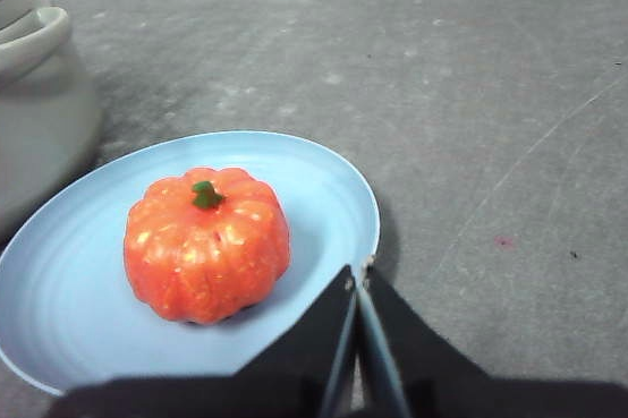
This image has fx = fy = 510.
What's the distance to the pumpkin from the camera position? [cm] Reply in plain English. I'd estimate 22.6 cm.
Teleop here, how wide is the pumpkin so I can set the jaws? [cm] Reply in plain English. About 7.6 cm, judging by the image.
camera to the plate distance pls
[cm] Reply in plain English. Its depth is about 27.3 cm.
